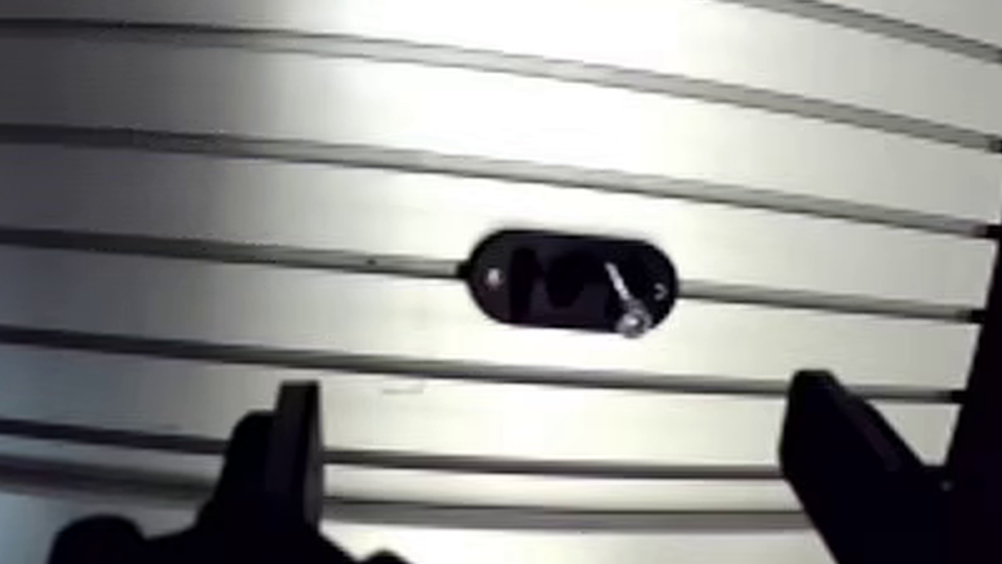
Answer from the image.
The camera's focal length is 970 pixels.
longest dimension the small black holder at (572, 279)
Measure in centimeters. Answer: 10.7 cm.
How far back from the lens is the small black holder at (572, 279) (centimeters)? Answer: 44.6 cm.
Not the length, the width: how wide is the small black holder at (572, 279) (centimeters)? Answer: 4.5 cm.
